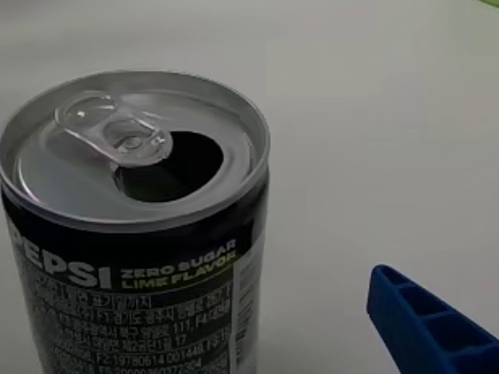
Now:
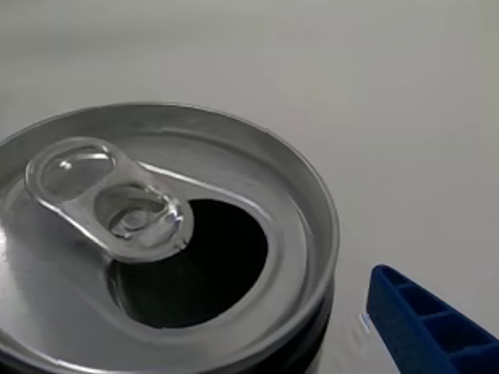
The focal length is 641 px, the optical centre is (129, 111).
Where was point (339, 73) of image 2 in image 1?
[312, 72]
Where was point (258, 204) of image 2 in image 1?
[217, 133]
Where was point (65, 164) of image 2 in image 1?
[81, 113]
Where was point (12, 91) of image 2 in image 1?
[22, 92]
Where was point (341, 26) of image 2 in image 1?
[315, 32]
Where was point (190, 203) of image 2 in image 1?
[170, 132]
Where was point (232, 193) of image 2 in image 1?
[200, 127]
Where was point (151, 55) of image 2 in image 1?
[145, 60]
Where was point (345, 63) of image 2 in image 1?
[318, 63]
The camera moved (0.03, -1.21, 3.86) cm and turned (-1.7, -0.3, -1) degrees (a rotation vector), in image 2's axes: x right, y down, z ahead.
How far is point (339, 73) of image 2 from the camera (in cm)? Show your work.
In image 1: (312, 72)
Lens distortion: small
Without the rotation = (312, 72) rotated by (1.7, 0.3, 1) degrees = (317, 56)
Disparity in x = 317 - 339 = -22 px
Pixels from centre = 317 - 129 = 188 px
Depth = (focal length × move right - pixels from centre × move ahead) / disparity = (641 × 0.03 - 188 × 3.86) / (-22) = (19.23 - 725.68) / (-22) = -706.45 / (-22) = 32.1 cm
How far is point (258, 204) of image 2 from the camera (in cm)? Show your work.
In image 1: (217, 133)
Lens distortion: small
Without the rotation = (217, 133) rotated by (1.7, 0.3, 1) degrees = (220, 116)
Disparity in y = 116 - 204 = -88 px
Pixels from centre = 116 - 111 = 5 px
Depth = (focal length × move down - pixels from centre × move ahead) / disparity = (641 × (-1.21) - 5 × 3.86) / (-88) = (-775.61 - 19.3) / (-88) = -794.91 / (-88) = 9.0 cm
